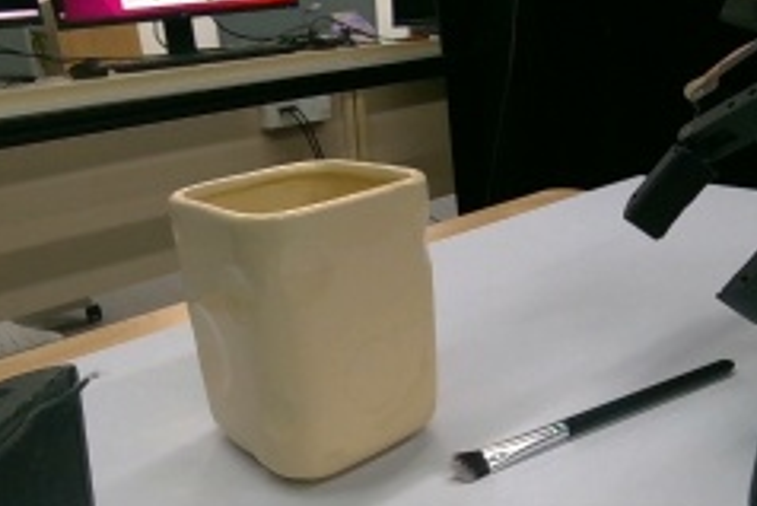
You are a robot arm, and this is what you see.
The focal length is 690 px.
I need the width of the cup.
9.7 centimetres
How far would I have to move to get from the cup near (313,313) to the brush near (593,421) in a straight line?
13.2 centimetres
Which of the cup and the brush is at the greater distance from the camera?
the brush
